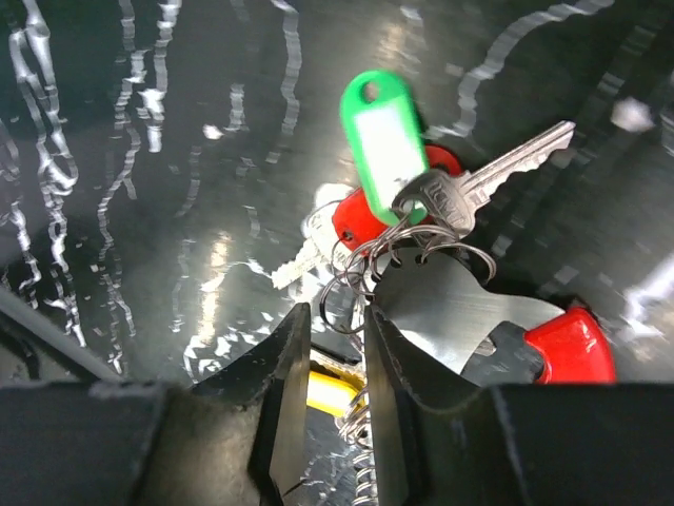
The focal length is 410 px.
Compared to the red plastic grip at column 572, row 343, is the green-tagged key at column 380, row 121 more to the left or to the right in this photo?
left
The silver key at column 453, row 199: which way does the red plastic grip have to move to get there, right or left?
left
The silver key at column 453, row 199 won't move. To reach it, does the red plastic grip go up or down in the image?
up
